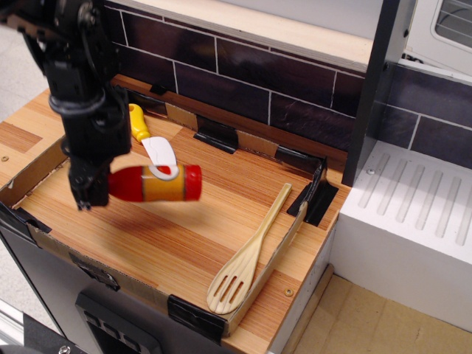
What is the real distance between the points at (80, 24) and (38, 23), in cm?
3.3
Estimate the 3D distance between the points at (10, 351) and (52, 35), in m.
0.180
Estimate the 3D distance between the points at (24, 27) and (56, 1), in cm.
2.3
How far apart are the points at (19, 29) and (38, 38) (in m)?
0.022
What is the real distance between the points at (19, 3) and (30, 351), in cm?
18.3
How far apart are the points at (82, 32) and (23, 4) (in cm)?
6.3
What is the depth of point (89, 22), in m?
0.279
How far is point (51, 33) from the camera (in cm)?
25.4
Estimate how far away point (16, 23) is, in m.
0.244
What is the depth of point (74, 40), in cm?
27.1
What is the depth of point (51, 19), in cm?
25.1
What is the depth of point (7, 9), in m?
0.209
